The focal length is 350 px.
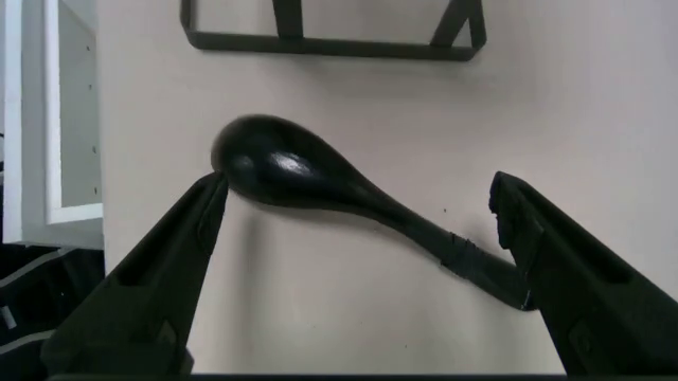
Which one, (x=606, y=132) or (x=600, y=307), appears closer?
(x=600, y=307)

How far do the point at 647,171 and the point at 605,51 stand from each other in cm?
6.1

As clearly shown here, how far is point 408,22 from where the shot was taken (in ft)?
0.511

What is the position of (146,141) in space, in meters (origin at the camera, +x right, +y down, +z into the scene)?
(-0.075, -0.020, 0.138)

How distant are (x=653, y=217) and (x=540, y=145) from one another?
6.0cm

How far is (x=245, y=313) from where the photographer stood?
0.429 ft

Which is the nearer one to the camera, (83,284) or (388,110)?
(388,110)

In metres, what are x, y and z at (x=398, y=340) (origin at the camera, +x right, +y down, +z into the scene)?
(0.025, 0.058, 0.134)

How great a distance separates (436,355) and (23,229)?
16.97 inches

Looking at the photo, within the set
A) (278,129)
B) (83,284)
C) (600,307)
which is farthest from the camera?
(83,284)

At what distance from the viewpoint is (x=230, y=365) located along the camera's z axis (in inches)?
5.03

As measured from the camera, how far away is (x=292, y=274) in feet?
0.441

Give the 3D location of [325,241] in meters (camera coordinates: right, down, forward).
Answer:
(-0.004, 0.020, 0.138)

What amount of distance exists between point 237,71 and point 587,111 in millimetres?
159

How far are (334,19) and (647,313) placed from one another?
14.6 cm

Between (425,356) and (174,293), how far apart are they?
0.099 metres

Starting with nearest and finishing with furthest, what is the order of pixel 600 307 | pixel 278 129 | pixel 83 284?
1. pixel 600 307
2. pixel 278 129
3. pixel 83 284

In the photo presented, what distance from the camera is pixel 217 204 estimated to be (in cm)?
10.5

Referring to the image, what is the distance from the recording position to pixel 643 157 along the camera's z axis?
0.157 m

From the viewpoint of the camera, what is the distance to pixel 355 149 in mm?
145

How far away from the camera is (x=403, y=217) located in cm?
12.7

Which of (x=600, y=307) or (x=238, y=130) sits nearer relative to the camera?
(x=600, y=307)

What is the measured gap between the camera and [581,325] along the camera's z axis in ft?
0.245
